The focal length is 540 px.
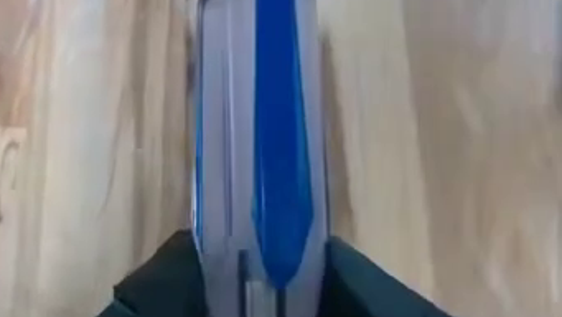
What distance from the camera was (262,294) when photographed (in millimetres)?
87

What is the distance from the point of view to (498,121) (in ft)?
0.436

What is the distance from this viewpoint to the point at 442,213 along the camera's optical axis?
0.405 ft

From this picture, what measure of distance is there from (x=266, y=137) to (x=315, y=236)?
18mm

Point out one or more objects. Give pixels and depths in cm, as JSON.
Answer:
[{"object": "blue-handled screwdriver", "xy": [261, 180], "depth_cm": 8.9}]

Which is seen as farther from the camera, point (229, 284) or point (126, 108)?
point (126, 108)

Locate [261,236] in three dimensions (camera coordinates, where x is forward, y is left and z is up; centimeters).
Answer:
(8.8, 0.4, -1.3)

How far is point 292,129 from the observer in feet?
0.301

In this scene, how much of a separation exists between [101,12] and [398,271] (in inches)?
3.49

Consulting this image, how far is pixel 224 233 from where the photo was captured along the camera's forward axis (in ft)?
0.292

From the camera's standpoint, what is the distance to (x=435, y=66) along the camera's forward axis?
0.134 metres

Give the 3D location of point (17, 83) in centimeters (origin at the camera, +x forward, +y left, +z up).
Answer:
(11.3, 5.9, 1.7)

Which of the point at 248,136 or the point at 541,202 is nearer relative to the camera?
the point at 248,136

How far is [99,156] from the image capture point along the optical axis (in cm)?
11.2

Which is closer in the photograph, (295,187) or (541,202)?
(295,187)

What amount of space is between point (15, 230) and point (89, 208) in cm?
1.6

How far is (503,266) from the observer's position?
0.123m
